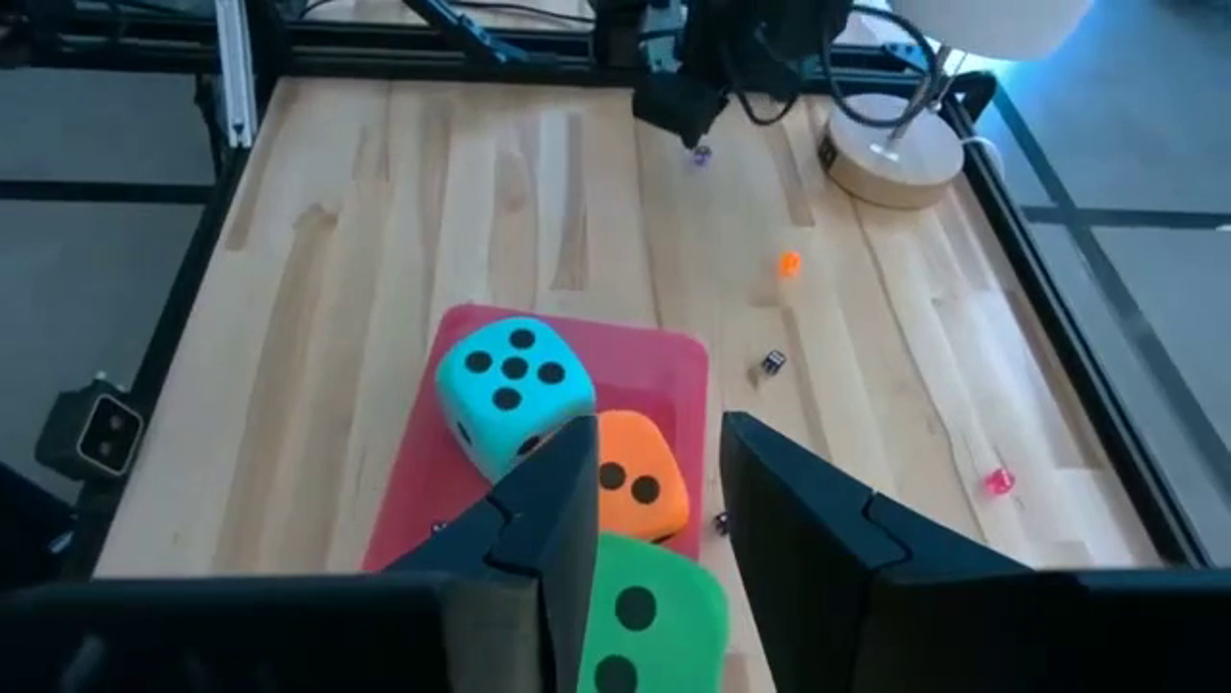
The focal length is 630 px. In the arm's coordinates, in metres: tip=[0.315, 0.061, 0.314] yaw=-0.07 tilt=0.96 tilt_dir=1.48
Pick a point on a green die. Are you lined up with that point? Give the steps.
Green die: at (645, 616)
Where the gripper would land if lowered straight down: (627, 627)
Gap right in the image ~ 0.007 m
Gap up in the image ~ 0.004 m
Image right, in the arm's axes = (cos(yaw), sin(yaw)) = (cos(-0.07), sin(-0.07)) = (0.998, -0.070)
Image up, in the arm's axes = (-sin(yaw), cos(yaw)) = (0.070, 0.998)
Move = gap right * image right + gap up * image up = 0.007 * (0.998, -0.070) + 0.004 * (0.070, 0.998) = (0.007, 0.004) m
New position = tip + move = (0.315, 0.061) + (0.007, 0.004) = (0.322, 0.065) m
Distance to move = sqrt(0.007**2 + 0.004**2) = 0.008 m
Lined up (within 0.02 m)? 0.008 < 0.02, so yes
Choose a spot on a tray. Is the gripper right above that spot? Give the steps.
Tray: at (427, 462)
Where the gripper would land if lowered straight down: (627, 627)
Gap right in the image ~ -0.132 m
Gap up in the image ~ 0.132 m
Image right, in the arm's axes = (cos(yaw), sin(yaw)) = (cos(-0.07), sin(-0.07)) = (0.998, -0.070)
Image up, in the arm's axes = (-sin(yaw), cos(yaw)) = (0.070, 0.998)
Move = gap right * image right + gap up * image up = -0.132 * (0.998, -0.070) + 0.132 * (0.070, 0.998) = (-0.122, 0.141) m
New position = tip + move = (0.315, 0.061) + (-0.122, 0.141) = (0.193, 0.202) m
Distance to move = sqrt((-0.122)**2 + 0.141**2) = 0.186 m
Lined up (within 0.02 m)? 0.186 >= 0.02, so no
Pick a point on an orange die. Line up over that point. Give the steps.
Orange die: at (639, 474)
Where the gripper would land if lowered straight down: (627, 627)
Gap right in the image ~ 0.011 m
Gap up in the image ~ 0.097 m
Image right, in the arm's axes = (cos(yaw), sin(yaw)) = (cos(-0.07), sin(-0.07)) = (0.998, -0.070)
Image up, in the arm's axes = (-sin(yaw), cos(yaw)) = (0.070, 0.998)
Move = gap right * image right + gap up * image up = 0.011 * (0.998, -0.070) + 0.097 * (0.070, 0.998) = (0.018, 0.096) m
New position = tip + move = (0.315, 0.061) + (0.018, 0.096) = (0.333, 0.157) m
Distance to move = sqrt(0.018**2 + 0.096**2) = 0.098 m
Lined up before moving (within 0.02 m)? 0.098 >= 0.02, so no
